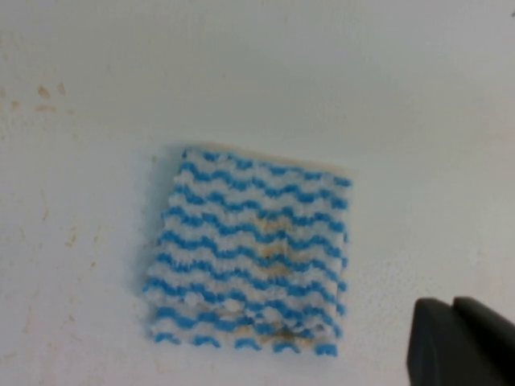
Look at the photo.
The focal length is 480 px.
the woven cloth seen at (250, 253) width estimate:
11.3 centimetres
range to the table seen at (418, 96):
35.3 centimetres
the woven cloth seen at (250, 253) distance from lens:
28.2 centimetres
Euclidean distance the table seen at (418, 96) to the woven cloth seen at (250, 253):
17.6 centimetres
